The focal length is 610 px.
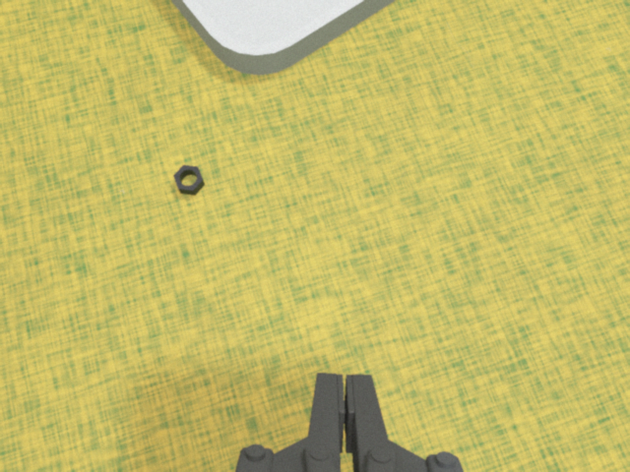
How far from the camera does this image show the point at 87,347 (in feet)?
0.913

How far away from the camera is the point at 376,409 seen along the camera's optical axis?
165 millimetres

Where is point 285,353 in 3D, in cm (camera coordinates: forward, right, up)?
(27.9, -1.3, -5.4)

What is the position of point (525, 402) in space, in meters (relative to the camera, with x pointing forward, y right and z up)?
(0.274, 0.094, -0.075)

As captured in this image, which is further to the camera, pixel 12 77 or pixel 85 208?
pixel 12 77

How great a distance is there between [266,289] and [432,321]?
7.9 centimetres

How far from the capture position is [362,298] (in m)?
0.288

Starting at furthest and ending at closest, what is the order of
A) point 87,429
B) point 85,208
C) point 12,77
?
1. point 12,77
2. point 85,208
3. point 87,429

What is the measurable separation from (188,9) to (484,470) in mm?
265

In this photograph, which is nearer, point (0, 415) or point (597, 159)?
point (0, 415)

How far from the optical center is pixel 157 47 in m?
0.328

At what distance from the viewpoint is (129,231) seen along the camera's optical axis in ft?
0.970

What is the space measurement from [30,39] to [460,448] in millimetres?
301

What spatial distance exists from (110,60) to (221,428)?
19.9 centimetres

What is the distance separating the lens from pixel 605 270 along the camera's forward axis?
0.964 feet

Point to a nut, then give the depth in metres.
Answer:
[187,172], 0.302 metres

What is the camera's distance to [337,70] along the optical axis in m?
0.326

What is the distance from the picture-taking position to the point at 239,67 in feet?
1.050
